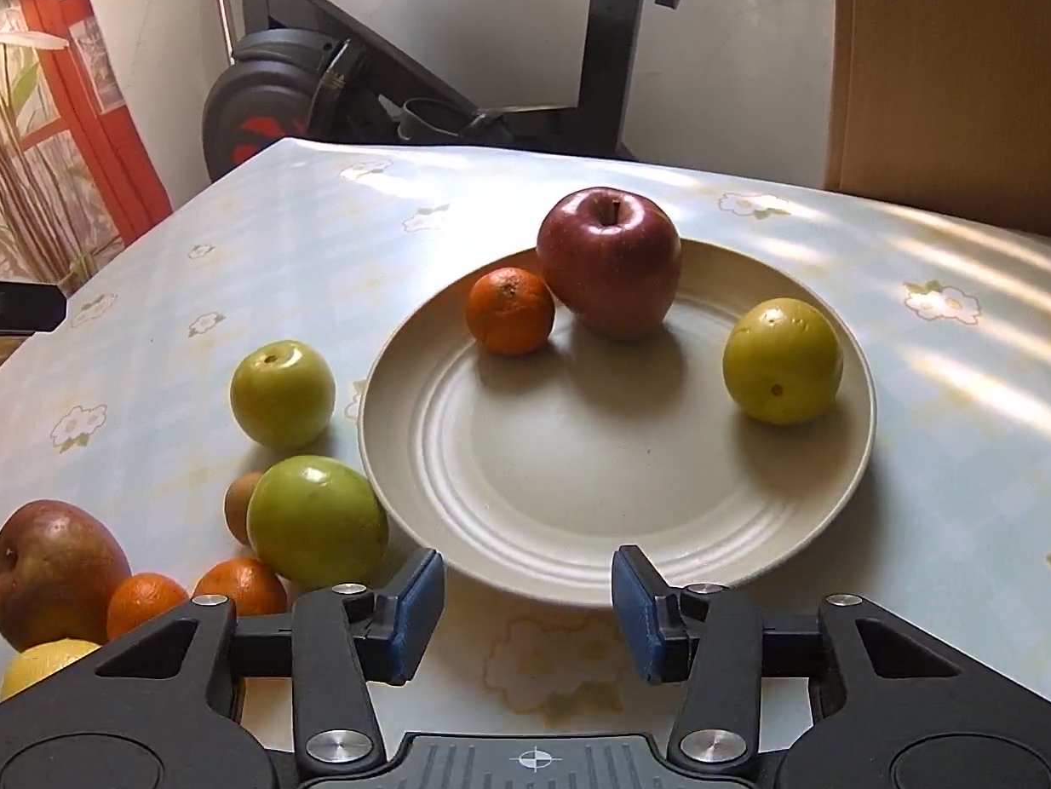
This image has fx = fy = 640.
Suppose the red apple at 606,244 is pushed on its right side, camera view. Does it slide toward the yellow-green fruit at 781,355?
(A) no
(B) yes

A

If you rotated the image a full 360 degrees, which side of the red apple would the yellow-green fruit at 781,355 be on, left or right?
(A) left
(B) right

B

